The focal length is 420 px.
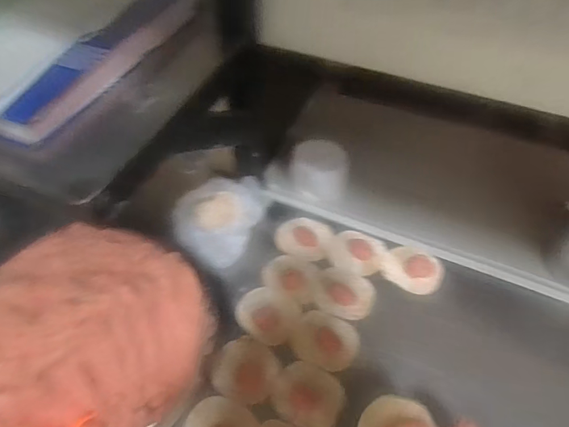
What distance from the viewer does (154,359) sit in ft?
1.41

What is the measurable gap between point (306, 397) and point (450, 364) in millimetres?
191

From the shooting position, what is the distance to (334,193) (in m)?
0.69

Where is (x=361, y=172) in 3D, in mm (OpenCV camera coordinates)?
(184, -99, 1001)

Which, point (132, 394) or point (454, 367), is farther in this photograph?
point (454, 367)

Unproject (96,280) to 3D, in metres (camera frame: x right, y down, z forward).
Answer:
(-0.188, 0.067, 0.420)

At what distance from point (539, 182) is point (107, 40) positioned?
0.86 m

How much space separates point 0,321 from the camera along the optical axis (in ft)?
1.24

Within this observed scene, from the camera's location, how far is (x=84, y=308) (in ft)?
1.29

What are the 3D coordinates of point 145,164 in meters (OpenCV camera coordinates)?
(-0.125, -0.044, 0.378)

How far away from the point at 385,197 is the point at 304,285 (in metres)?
0.47

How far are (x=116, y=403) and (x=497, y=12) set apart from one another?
20.92 inches

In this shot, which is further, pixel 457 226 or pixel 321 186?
pixel 457 226

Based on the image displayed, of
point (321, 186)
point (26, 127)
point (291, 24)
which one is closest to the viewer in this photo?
point (26, 127)

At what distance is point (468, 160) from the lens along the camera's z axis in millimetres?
938

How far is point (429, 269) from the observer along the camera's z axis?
0.62 meters

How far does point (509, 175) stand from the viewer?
909 mm

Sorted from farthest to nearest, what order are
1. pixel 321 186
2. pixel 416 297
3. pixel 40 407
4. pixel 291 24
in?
1. pixel 321 186
2. pixel 416 297
3. pixel 291 24
4. pixel 40 407

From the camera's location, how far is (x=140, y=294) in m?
0.43

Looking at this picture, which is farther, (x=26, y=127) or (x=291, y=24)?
(x=291, y=24)

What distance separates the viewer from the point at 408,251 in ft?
2.11

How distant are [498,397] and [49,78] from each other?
60.3 cm

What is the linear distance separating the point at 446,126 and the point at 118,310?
2.606ft
